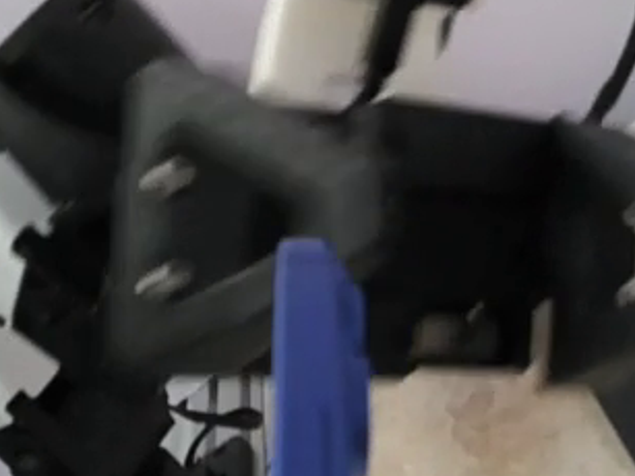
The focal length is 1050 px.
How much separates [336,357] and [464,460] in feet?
1.34

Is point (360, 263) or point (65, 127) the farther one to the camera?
point (65, 127)

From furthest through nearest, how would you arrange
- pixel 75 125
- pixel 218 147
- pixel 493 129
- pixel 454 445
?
pixel 454 445 > pixel 75 125 > pixel 493 129 > pixel 218 147

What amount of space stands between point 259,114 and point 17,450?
347 mm

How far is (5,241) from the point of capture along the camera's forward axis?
359 millimetres

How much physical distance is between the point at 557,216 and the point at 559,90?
0.47 metres

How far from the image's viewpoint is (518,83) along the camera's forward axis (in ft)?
2.34

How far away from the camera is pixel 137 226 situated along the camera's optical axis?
21.3 centimetres

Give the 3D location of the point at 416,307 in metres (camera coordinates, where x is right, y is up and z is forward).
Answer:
(0.024, -0.017, 0.252)

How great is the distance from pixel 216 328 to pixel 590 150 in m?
0.11

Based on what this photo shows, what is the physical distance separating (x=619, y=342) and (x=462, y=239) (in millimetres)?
48

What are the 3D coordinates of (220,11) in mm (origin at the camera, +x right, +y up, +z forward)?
(-63, 147, 680)

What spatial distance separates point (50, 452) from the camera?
18.99 inches

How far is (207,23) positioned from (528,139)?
45.8 centimetres

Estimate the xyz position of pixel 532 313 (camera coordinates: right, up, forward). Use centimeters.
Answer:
(5.6, -2.0, 27.3)

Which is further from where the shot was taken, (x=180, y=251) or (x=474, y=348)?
(x=474, y=348)

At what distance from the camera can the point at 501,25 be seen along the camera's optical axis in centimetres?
69.7

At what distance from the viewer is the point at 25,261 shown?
359 mm

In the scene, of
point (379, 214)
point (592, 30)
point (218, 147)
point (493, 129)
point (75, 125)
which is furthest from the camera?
point (592, 30)

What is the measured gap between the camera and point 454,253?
26.2cm

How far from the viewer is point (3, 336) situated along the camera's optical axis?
465 millimetres

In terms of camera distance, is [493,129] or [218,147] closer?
[218,147]

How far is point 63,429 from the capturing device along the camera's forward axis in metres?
0.48
